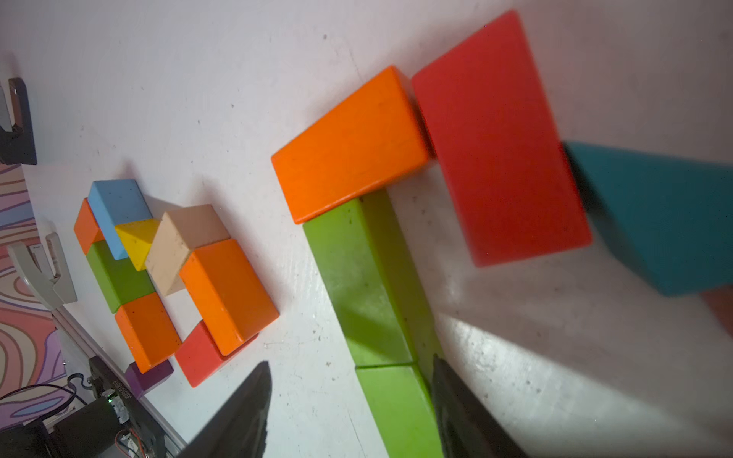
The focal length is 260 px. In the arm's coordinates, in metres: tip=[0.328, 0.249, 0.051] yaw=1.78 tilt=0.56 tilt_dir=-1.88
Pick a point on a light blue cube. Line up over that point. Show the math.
Light blue cube: pixel (115, 199)
Going straight down, the gripper lands at: (372, 352)
Gap right in the picture ≈ -0.247 m
Gap up in the picture ≈ 0.046 m
Picture right, in the arm's axes = (cos(yaw), sin(yaw)) = (cos(1.78), sin(1.78)) = (-0.208, 0.978)
Picture up, in the arm's axes = (-sin(yaw), cos(yaw)) = (-0.978, -0.208)
Move = gap right * picture right + gap up * picture up = -0.247 * (-0.208, 0.978) + 0.046 * (-0.978, -0.208) = (0.006, -0.251) m
Goal = tip + move = (0.328, 0.249) + (0.006, -0.251) = (0.334, -0.002) m
Length of the move = sqrt(0.006^2 + (-0.251)^2) = 0.251 m
Already lined up (within 0.02 m)? 0.251 >= 0.02, so no
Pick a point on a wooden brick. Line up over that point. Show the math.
Wooden brick: pixel (233, 301)
Going straight down, the gripper lands at: (372, 352)
Gap right in the picture ≈ -0.099 m
Gap up in the picture ≈ -0.005 m (measured in the arm's xy plane; from this camera angle, the point appears above the landing spot)
Picture right, in the arm's axes = (cos(yaw), sin(yaw)) = (cos(1.78), sin(1.78)) = (-0.208, 0.978)
Picture up, in the arm's axes = (-sin(yaw), cos(yaw)) = (-0.978, -0.208)
Move = gap right * picture right + gap up * picture up = -0.099 * (-0.208, 0.978) + (-0.005) * (-0.978, -0.208) = (0.025, -0.096) m
Goal = tip + move = (0.328, 0.249) + (0.025, -0.096) = (0.353, 0.153) m
Length of the move = sqrt(0.025^2 + (-0.096)^2) = 0.099 m
Already lined up (within 0.02 m)? 0.099 >= 0.02, so no
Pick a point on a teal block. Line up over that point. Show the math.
Teal block: pixel (657, 202)
Going straight down, the gripper lands at: (372, 352)
Gap right in the picture ≈ 0.072 m
Gap up in the picture ≈ 0.063 m
Picture right, in the arm's axes = (cos(yaw), sin(yaw)) = (cos(1.78), sin(1.78)) = (-0.208, 0.978)
Picture up, in the arm's axes = (-sin(yaw), cos(yaw)) = (-0.978, -0.208)
Move = gap right * picture right + gap up * picture up = 0.072 * (-0.208, 0.978) + 0.063 * (-0.978, -0.208) = (-0.077, 0.057) m
Goal = tip + move = (0.328, 0.249) + (-0.077, 0.057) = (0.251, 0.306) m
Length of the move = sqrt((-0.077)^2 + 0.057^2) = 0.096 m
Already lined up (within 0.02 m)? 0.096 >= 0.02, so no
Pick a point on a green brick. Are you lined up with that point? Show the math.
Green brick: pixel (126, 283)
Going straight down, the gripper lands at: (372, 352)
Gap right in the picture ≈ -0.268 m
Gap up in the picture ≈ -0.032 m (measured in the arm's xy plane; from this camera angle, the point appears above the landing spot)
Picture right, in the arm's axes = (cos(yaw), sin(yaw)) = (cos(1.78), sin(1.78)) = (-0.208, 0.978)
Picture up, in the arm's axes = (-sin(yaw), cos(yaw)) = (-0.978, -0.208)
Move = gap right * picture right + gap up * picture up = -0.268 * (-0.208, 0.978) + (-0.032) * (-0.978, -0.208) = (0.087, -0.255) m
Goal = tip + move = (0.328, 0.249) + (0.087, -0.255) = (0.415, -0.006) m
Length of the move = sqrt(0.087^2 + (-0.255)^2) = 0.269 m
Lined up (within 0.02 m)? 0.269 >= 0.02, so no
